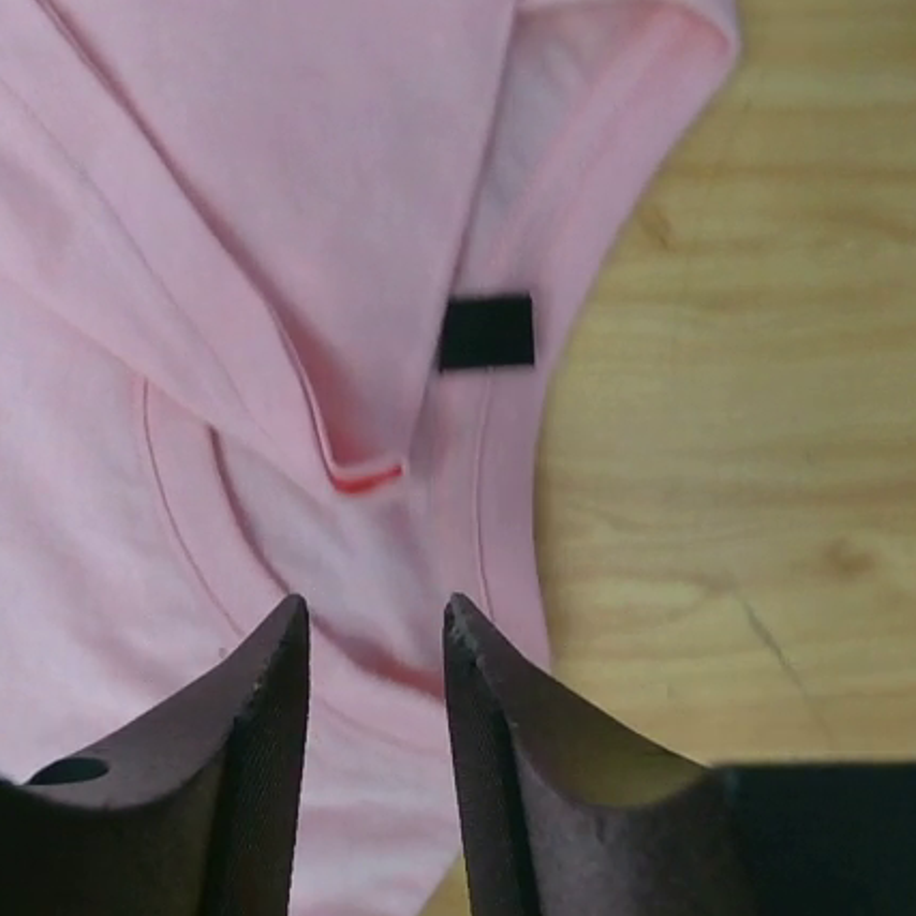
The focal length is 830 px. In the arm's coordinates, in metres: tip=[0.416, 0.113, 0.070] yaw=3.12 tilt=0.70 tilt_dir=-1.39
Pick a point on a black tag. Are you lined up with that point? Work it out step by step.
Black tag: pixel (490, 329)
Going straight down, the gripper lands at: (413, 555)
Offset right in the image ≈ 0.017 m
Offset up in the image ≈ 0.052 m
Image right, in the arm's axes = (cos(yaw), sin(yaw)) = (cos(3.12), sin(3.12)) = (-1.000, 0.022)
Image up, in the arm's axes = (-sin(yaw), cos(yaw)) = (-0.022, -1.000)
Move = offset right * image right + offset up * image up = 0.017 * (-1.000, 0.022) + 0.052 * (-0.022, -1.000) = (-0.018, -0.052) m
Goal = tip + move = (0.416, 0.113) + (-0.018, -0.052) = (0.398, 0.061) m
Length of the move = sqrt((-0.018)^2 + (-0.052)^2) = 0.055 m
Lined up (within 0.02 m)? 0.055 >= 0.02, so no
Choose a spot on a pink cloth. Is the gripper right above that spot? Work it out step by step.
Pink cloth: pixel (84, 275)
Going straight down, the gripper lands at: (413, 555)
Offset right in the image ≈ -0.078 m
Offset up in the image ≈ 0.065 m
Image right, in the arm's axes = (cos(yaw), sin(yaw)) = (cos(3.12), sin(3.12)) = (-1.000, 0.022)
Image up, in the arm's axes = (-sin(yaw), cos(yaw)) = (-0.022, -1.000)
Move = offset right * image right + offset up * image up = -0.078 * (-1.000, 0.022) + 0.065 * (-0.022, -1.000) = (0.077, -0.067) m
Goal = tip + move = (0.416, 0.113) + (0.077, -0.067) = (0.493, 0.046) m
Length of the move = sqrt(0.077^2 + (-0.067)^2) = 0.102 m
Lined up (within 0.02 m)? 0.102 >= 0.02, so no
